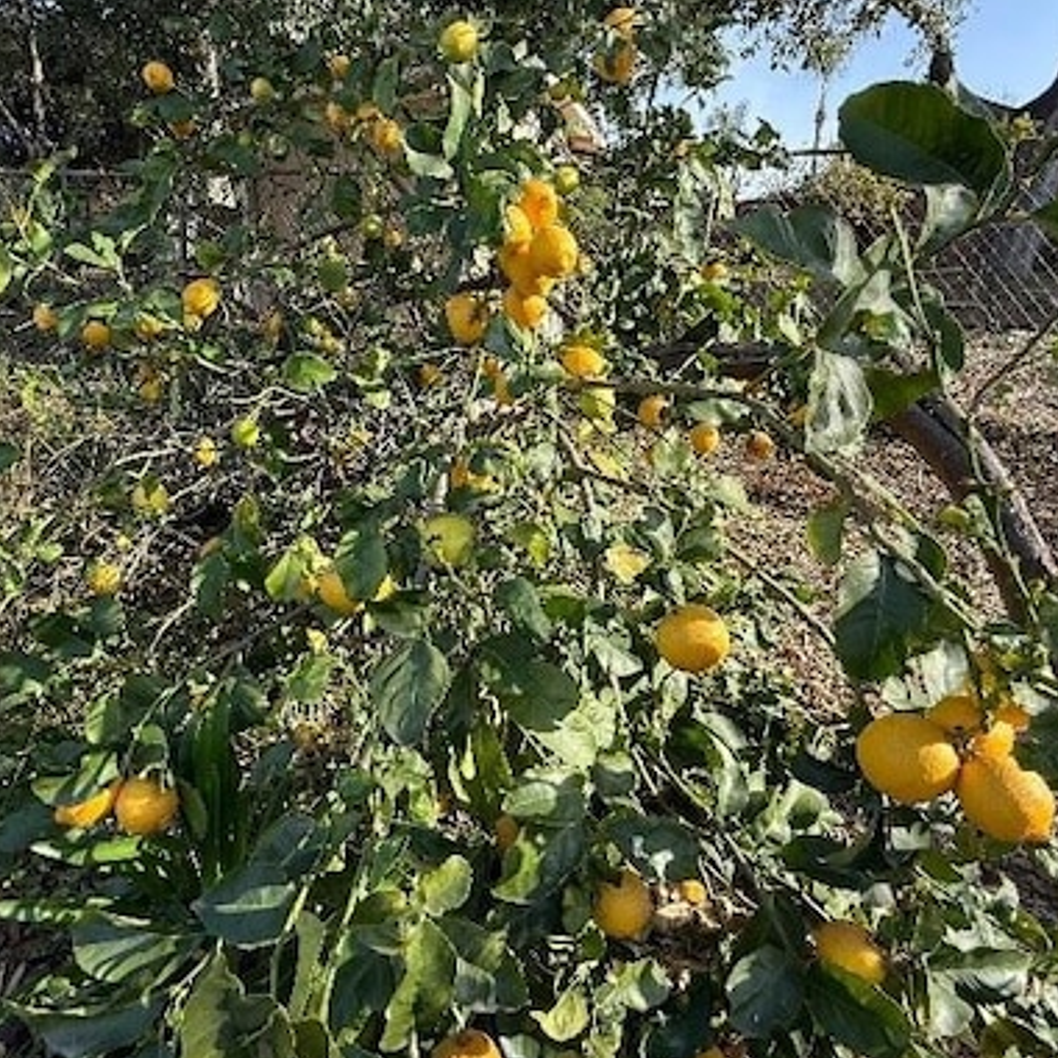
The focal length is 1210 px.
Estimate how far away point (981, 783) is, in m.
0.812
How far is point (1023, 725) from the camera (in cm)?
83.5
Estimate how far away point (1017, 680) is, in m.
0.838
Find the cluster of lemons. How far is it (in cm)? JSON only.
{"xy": [961, 764], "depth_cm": 82.4}
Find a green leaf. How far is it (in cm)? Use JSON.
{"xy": [920, 137], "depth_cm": 72.0}
